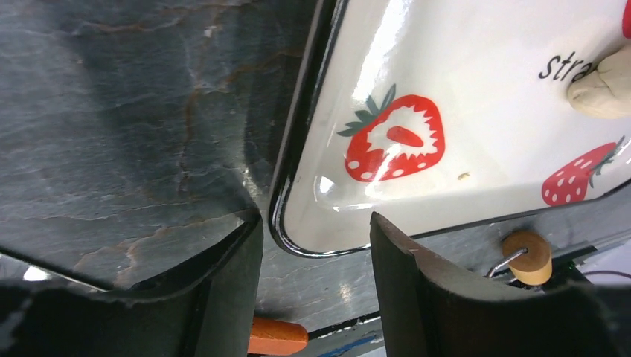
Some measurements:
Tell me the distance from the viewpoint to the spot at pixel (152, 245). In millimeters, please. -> 135 mm
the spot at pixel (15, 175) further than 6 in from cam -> Nope
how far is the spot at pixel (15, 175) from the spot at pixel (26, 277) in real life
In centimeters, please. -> 5.1 cm
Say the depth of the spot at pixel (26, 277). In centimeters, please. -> 12.0 cm
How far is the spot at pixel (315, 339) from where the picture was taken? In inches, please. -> 12.3 in
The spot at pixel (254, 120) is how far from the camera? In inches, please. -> 4.4 in
